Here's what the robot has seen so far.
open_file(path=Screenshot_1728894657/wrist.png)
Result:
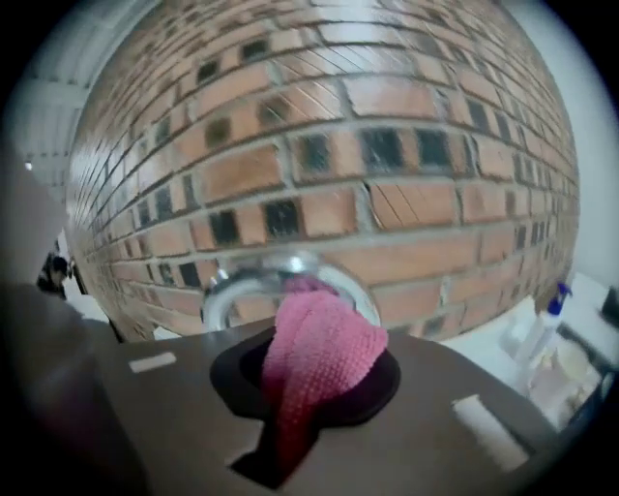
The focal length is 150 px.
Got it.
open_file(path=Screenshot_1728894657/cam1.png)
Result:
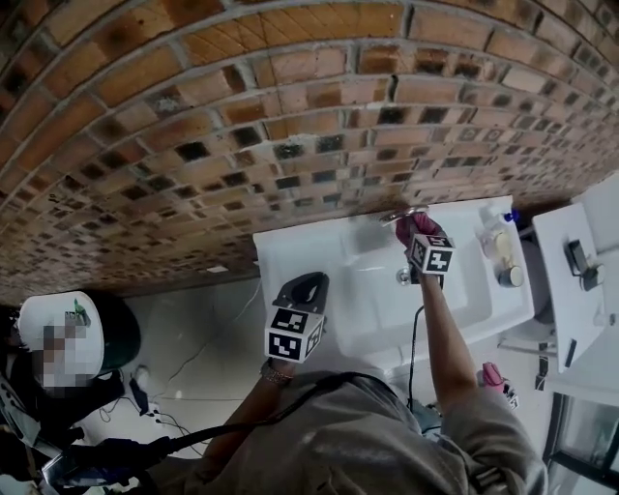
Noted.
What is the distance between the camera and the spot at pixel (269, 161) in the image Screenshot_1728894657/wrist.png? approximately 14.0 centimeters
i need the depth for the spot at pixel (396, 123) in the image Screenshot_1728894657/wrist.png approximately 11.5 centimeters
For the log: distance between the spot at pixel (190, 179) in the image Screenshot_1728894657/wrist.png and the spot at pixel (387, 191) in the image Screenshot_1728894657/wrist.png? approximately 24.2 centimeters
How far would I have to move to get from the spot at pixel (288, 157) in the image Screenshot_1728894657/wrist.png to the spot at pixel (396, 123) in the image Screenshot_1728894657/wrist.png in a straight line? approximately 12.2 centimeters
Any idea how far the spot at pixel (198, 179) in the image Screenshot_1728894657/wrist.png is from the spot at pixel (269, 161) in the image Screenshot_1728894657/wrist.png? approximately 10.0 centimeters
